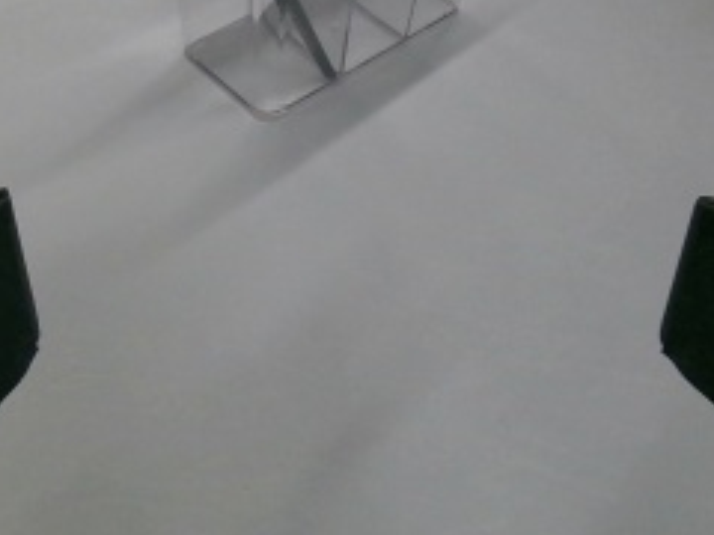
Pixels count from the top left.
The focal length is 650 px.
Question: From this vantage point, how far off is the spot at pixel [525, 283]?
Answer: 9 inches.

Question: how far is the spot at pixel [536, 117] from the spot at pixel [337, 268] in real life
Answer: 5 inches.

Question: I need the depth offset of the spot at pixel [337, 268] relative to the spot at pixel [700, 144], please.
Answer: -2 inches.

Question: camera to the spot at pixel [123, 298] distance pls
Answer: 8 inches.

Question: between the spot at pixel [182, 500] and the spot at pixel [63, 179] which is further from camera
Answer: The spot at pixel [63, 179].

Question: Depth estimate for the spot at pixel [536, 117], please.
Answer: 11 inches.

